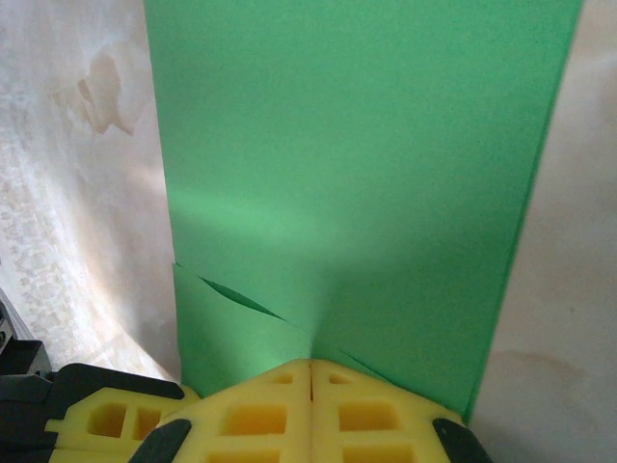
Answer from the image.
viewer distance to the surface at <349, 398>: 7.1 cm
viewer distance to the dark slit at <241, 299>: 10.8 cm
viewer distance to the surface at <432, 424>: 6.2 cm
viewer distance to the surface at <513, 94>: 4.9 cm
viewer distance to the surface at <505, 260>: 5.6 cm
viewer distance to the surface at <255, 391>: 7.4 cm
